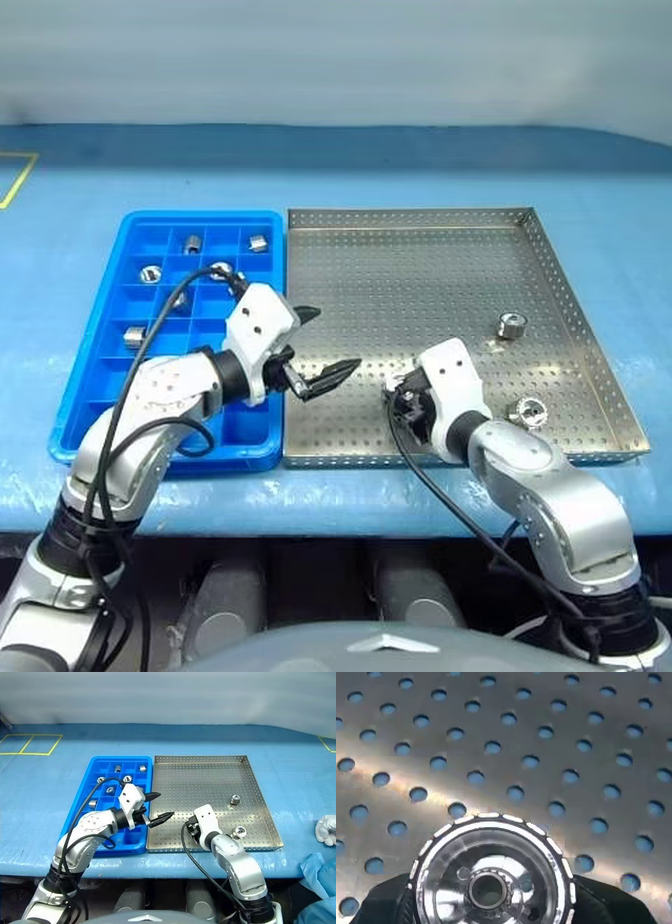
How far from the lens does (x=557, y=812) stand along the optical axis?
0.510 ft

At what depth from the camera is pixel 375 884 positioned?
13.2 centimetres

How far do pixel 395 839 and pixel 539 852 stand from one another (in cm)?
6.1

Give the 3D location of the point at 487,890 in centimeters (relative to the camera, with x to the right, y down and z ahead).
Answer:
(-0.4, 2.2, 9.9)

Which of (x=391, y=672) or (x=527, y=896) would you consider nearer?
(x=527, y=896)

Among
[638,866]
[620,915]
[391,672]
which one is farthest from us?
[391,672]

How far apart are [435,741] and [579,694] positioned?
66 millimetres

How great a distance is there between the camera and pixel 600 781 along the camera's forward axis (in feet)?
0.542

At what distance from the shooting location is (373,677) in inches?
7.18

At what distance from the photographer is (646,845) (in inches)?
5.97

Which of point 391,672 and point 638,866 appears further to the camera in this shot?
point 391,672

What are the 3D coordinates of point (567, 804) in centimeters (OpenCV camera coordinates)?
(2.3, 0.3, 15.8)

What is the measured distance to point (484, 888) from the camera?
3.92 inches

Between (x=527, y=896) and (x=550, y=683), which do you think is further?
(x=550, y=683)

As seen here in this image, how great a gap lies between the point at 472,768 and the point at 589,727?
0.052 metres

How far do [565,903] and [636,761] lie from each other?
0.299 feet

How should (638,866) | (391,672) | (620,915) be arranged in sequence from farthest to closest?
(391,672)
(638,866)
(620,915)

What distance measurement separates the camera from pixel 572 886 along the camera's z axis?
9.9 centimetres

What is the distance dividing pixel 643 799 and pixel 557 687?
0.063 meters

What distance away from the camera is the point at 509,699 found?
0.183 metres

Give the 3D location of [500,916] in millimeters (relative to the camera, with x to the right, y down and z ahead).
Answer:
(-1, 29, 99)

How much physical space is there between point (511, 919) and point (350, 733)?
4.24 inches

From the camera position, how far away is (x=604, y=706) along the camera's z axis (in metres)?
0.187
